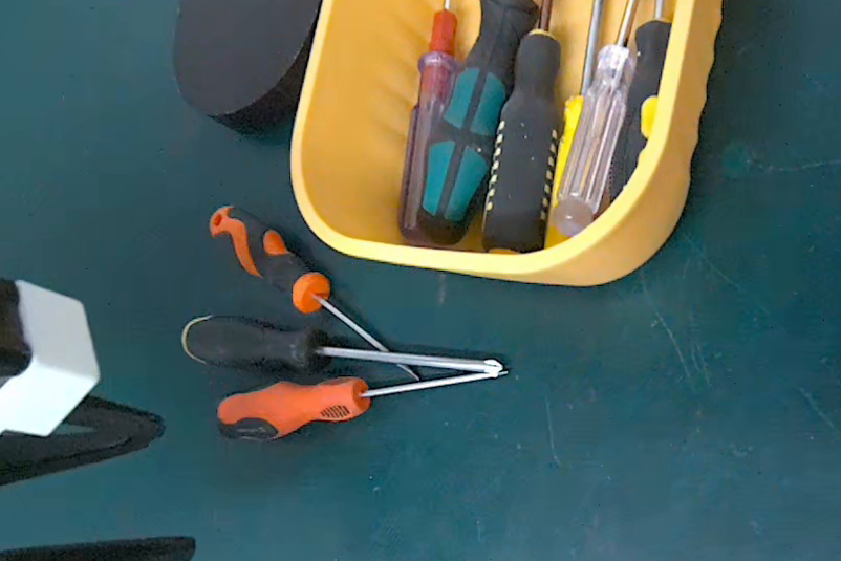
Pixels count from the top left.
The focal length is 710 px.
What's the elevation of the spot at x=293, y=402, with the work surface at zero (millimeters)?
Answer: 20mm
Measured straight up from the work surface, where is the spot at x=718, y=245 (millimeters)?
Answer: 0mm
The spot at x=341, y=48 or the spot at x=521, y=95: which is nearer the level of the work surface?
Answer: the spot at x=521, y=95
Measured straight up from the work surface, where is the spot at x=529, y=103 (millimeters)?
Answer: 26mm
